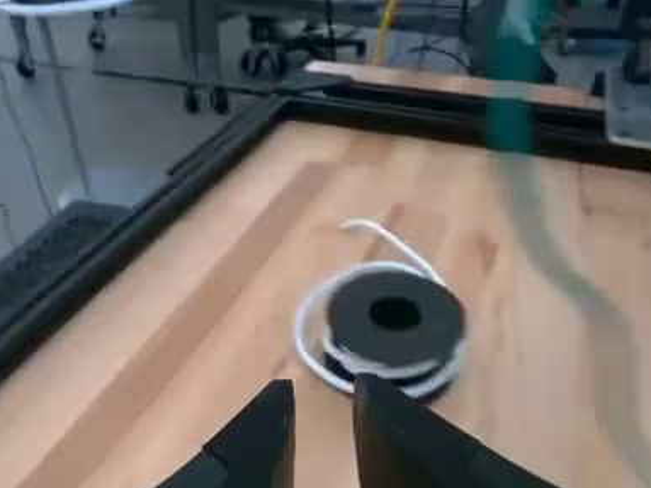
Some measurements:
Prompt: how much further does the gripper need to advance to be level with the round black spool @ (395, 315)
[centimeters] Tell me briefly.
Response: Something like 16.5 cm.

Prompt: How much left-right adjustment before the fingers are lined up with the round black spool @ (395, 315) in centimeters? Tell me briefly.
Response: It's 5.1 cm right.

